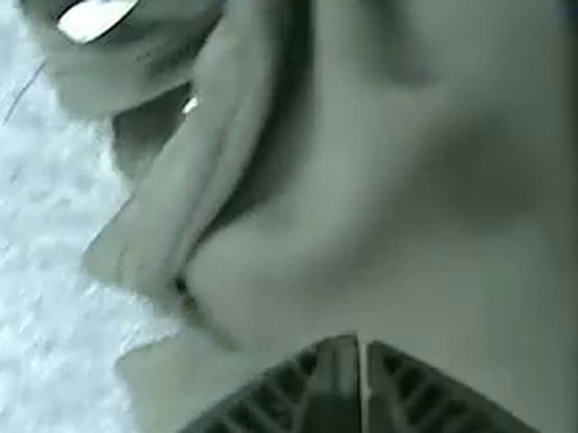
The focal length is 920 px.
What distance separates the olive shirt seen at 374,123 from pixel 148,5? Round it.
Looks like 0.06 metres.
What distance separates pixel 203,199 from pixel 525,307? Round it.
Looks like 0.06 metres.
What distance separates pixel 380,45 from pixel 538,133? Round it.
Looks like 0.03 metres.
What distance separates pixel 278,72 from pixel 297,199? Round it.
Looks like 0.02 metres.
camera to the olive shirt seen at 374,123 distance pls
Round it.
Its depth is about 0.15 metres.
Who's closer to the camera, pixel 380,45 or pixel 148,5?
Pixel 380,45 is in front.
